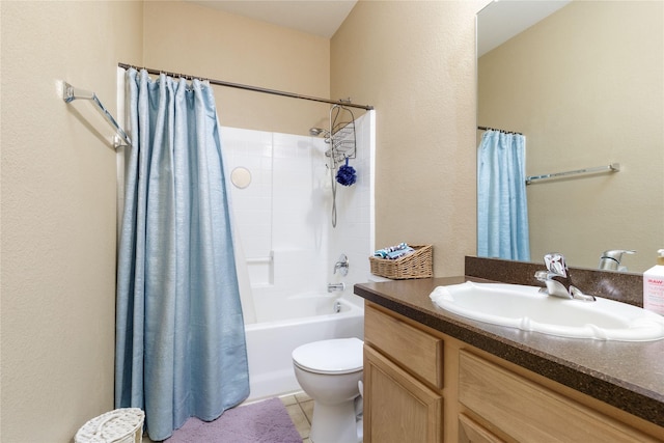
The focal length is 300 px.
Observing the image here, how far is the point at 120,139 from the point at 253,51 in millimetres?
1633

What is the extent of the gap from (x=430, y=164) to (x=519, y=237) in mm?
562

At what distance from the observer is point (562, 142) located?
41.3 inches

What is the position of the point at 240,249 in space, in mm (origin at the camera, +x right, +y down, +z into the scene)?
(-633, 193, 2086)

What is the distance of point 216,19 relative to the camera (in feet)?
8.31

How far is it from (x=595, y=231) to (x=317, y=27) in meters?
2.70

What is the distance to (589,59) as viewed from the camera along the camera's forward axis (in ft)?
3.18

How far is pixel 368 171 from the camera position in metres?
2.12

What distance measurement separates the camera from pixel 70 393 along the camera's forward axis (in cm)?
100

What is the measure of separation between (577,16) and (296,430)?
83.1 inches

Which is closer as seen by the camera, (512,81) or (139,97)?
(512,81)

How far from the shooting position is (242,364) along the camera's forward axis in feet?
5.90

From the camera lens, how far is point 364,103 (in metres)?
2.25

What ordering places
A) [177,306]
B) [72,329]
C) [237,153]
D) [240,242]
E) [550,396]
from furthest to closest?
[237,153], [240,242], [177,306], [72,329], [550,396]

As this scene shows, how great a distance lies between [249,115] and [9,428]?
2.38 m

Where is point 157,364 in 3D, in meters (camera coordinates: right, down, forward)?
(-0.89, 0.73, 1.54)

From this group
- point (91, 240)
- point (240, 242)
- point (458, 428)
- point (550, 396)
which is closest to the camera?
point (550, 396)

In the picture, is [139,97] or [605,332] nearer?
[605,332]

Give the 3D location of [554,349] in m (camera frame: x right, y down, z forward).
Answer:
(0.40, 0.23, 0.54)

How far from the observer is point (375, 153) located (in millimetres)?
2088

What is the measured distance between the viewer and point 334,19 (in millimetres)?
2602

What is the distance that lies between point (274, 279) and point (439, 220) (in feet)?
5.25

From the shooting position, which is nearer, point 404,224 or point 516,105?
point 516,105
